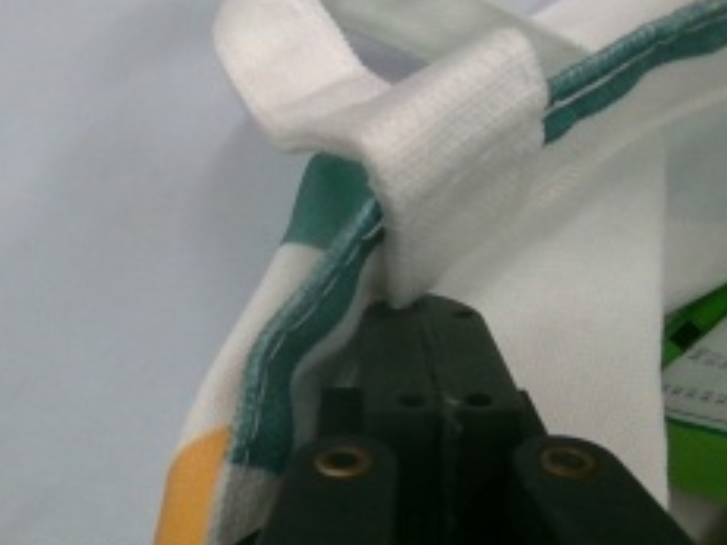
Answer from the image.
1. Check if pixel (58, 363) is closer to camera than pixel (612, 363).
Nope
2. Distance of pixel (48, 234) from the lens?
About 18.1 centimeters
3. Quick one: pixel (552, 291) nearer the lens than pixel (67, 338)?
Yep
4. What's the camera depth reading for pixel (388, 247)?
About 10.4 centimeters
